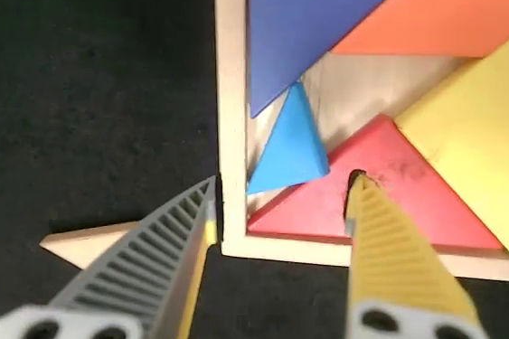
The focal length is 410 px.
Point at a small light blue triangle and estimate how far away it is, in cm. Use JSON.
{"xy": [289, 145], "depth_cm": 15.5}
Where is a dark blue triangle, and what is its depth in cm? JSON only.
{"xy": [296, 23], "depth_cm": 14.2}
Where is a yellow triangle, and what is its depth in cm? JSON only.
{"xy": [486, 123], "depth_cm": 14.3}
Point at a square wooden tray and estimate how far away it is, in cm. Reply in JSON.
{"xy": [231, 96], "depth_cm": 15.3}
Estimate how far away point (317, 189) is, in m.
0.16
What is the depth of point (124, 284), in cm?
8.6
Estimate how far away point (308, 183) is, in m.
0.16
